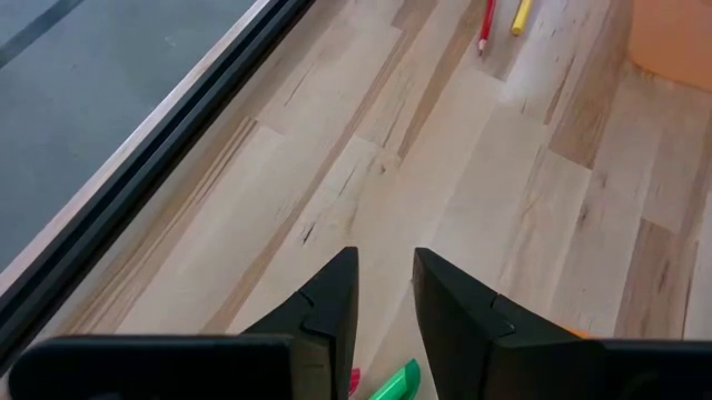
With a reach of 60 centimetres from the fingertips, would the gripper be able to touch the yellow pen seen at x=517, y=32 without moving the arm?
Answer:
Yes.
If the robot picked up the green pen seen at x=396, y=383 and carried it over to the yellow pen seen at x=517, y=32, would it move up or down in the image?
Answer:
Up.
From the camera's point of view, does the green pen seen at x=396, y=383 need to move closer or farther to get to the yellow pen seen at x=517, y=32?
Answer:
Farther.
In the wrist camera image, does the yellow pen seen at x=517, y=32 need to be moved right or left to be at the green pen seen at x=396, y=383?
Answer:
Left.
